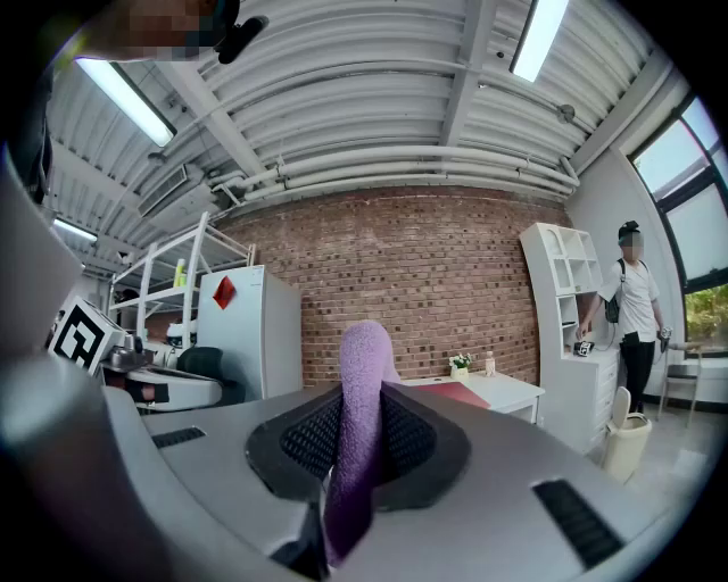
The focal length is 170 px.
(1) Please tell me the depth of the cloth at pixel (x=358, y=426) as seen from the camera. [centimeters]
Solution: 8.5 cm
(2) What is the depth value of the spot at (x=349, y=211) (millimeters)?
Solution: 1544 mm
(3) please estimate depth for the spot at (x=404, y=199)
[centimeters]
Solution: 153.0 cm
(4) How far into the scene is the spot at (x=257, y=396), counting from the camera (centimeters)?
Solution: 72.8 cm
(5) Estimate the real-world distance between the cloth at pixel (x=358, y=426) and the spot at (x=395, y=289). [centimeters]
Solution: 132.5 cm
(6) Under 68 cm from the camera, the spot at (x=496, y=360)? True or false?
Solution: False
